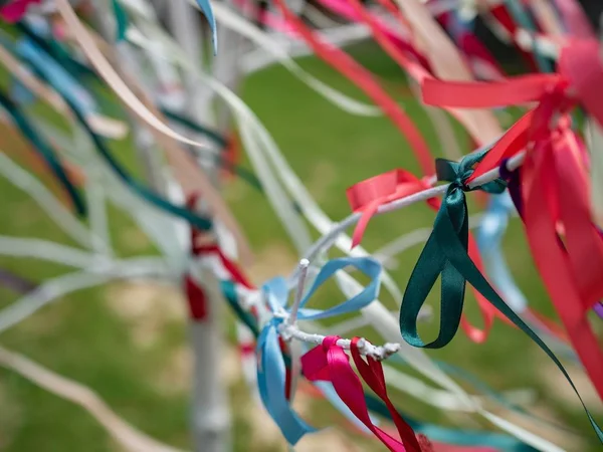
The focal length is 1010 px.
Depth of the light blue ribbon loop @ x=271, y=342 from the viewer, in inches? ~21.3 inches
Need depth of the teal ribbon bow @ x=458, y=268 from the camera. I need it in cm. ~46.7 centimetres
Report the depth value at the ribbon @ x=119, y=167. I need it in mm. ~720 millimetres
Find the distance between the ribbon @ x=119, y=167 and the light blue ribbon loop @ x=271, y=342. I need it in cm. ~23.7 centimetres
